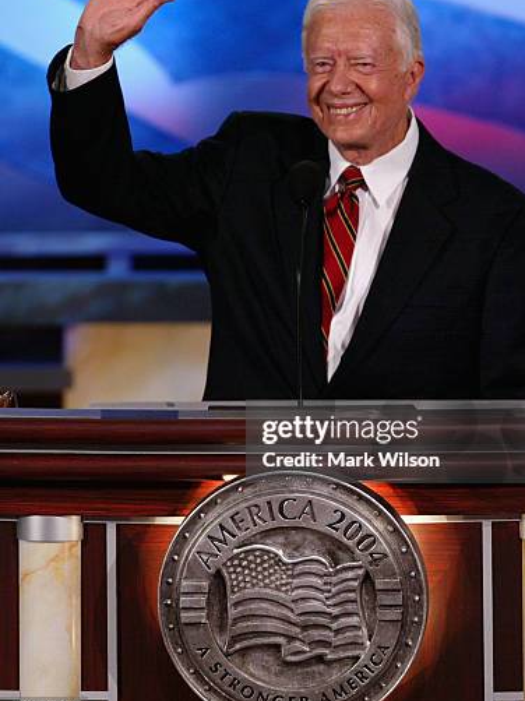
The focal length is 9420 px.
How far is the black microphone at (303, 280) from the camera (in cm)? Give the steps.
Edge pixels: (306, 158), (306, 398)
Actual size across the line of sight ≈ 24.9 cm
Size in pixels = 398 - 158 = 240 px
Distance = focal length · actual size / size in pixels = 9420 · 24.9 / 240 = 977.3 cm
